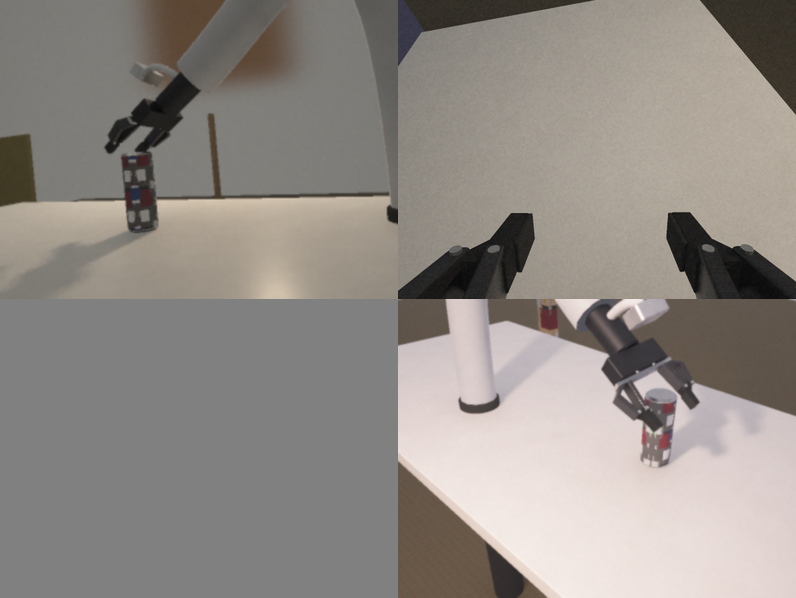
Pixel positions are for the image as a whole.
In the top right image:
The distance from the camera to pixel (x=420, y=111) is 0.447m.
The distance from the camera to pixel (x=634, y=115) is 0.372m.
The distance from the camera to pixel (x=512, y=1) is 2.351m.
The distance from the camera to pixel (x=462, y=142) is 0.385m.
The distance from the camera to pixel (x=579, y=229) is 0.278m.
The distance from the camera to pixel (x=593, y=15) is 0.582m.
